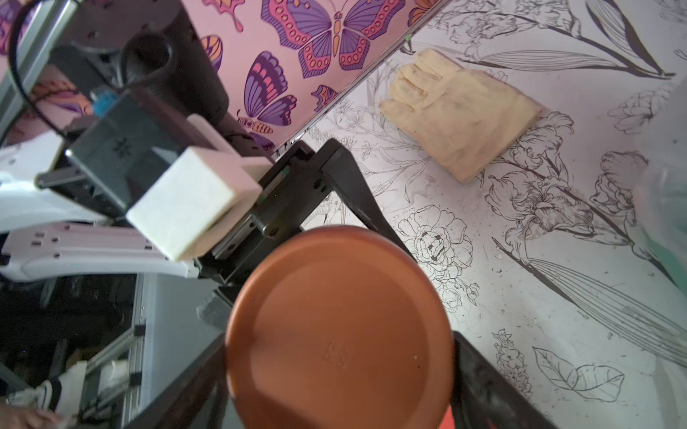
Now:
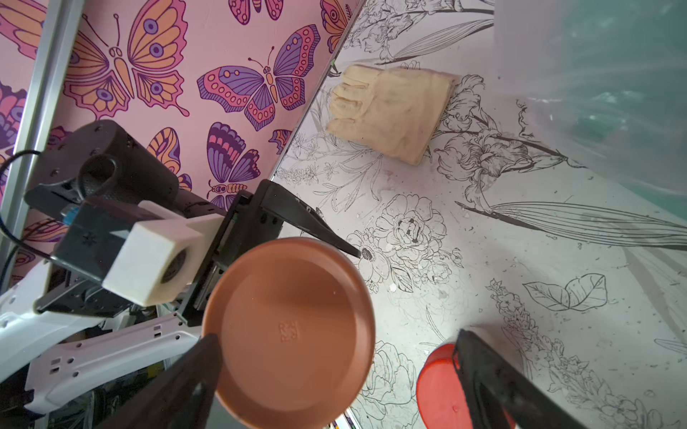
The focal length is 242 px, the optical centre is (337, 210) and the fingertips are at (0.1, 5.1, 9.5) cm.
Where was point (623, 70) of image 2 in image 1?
out of view
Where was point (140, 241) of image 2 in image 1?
[189, 175]
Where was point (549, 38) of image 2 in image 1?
out of view
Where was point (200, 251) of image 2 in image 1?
[248, 205]
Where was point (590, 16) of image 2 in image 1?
out of view
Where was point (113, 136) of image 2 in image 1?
[174, 15]
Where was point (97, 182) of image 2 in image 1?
[143, 68]
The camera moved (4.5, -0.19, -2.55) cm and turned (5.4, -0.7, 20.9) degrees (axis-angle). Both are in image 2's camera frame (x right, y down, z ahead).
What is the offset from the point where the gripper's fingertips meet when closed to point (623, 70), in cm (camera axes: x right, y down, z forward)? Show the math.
Same point in image 1: out of view, so can't triangulate
Estimated depth ≈ 9.5 cm
Right of the camera ≈ 11.3 cm
Down from the camera ≈ -5.2 cm
Offset = (right, down, depth) − fingertips = (11.3, -5.2, 9.5) − (0.1, 5.1, 9.5) = (11.2, -10.3, 0.0) cm
Between the fingers? no
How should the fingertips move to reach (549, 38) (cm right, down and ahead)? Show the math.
Same point in image 1: out of view, so can't triangulate
Estimated depth ≈ 11.1 cm
Right of the camera ≈ 9.8 cm
Down from the camera ≈ -7.4 cm
Offset = (right, down, depth) − fingertips = (9.8, -7.4, 11.1) − (0.1, 5.1, 9.5) = (9.7, -12.5, 1.6) cm
Between the fingers? no
